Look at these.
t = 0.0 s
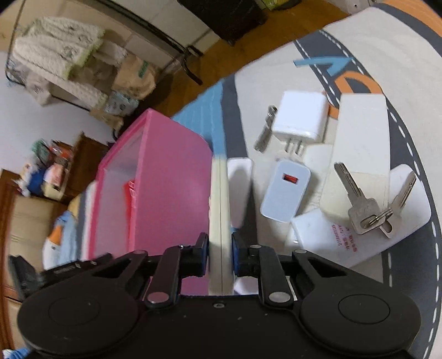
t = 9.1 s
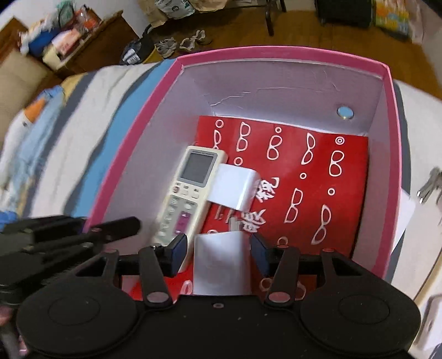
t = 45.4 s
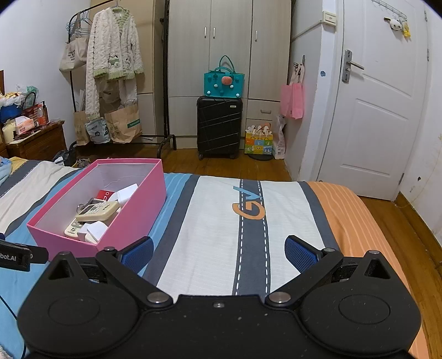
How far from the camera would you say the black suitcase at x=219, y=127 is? ~62.2 inches
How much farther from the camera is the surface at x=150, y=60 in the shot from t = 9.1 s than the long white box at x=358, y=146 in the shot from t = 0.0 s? 26.3 inches
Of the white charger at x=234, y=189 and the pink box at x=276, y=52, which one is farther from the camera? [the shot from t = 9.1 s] the white charger
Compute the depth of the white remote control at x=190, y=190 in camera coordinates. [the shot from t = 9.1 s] ~8.4 inches
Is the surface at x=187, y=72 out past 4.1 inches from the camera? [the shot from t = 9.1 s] yes
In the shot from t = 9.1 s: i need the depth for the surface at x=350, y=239 ~5.5 inches
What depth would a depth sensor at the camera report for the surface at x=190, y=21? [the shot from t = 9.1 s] ~47.7 inches
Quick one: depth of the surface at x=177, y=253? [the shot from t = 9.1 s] ~4.5 inches
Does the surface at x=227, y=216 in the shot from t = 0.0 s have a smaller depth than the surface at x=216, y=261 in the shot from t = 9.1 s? yes
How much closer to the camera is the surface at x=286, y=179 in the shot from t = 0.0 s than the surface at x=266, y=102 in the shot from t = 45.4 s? 59.5 inches
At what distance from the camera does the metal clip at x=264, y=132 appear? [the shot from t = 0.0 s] ~9.5 inches
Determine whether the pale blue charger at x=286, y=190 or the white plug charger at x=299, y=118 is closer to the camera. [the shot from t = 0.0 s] the pale blue charger
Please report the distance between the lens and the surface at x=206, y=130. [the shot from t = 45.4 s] ~62.7 inches
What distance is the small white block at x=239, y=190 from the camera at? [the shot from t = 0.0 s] ~9.5 inches
